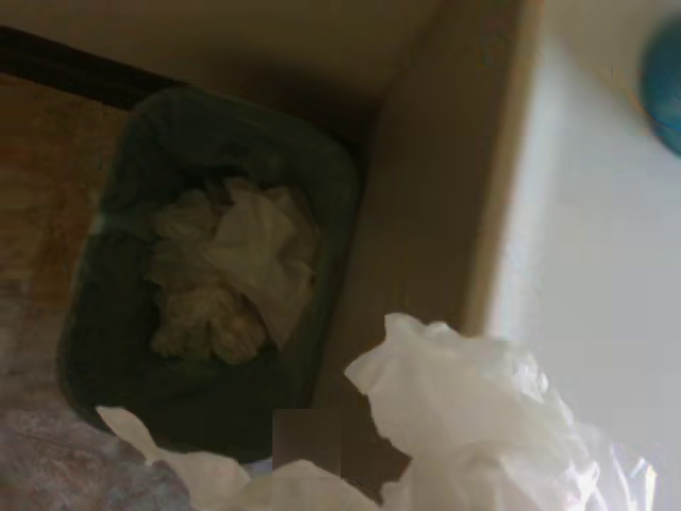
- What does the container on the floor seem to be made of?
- It seems to be made of dark plastic.
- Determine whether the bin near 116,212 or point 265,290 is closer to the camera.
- the bin near 116,212
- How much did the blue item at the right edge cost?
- The photo can't show what it cost, so I can't tell.
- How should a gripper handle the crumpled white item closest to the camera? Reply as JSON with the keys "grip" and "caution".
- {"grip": "pinch a bunched-up part gently", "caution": "it looks thin and could tear, so avoid pulling hard"}
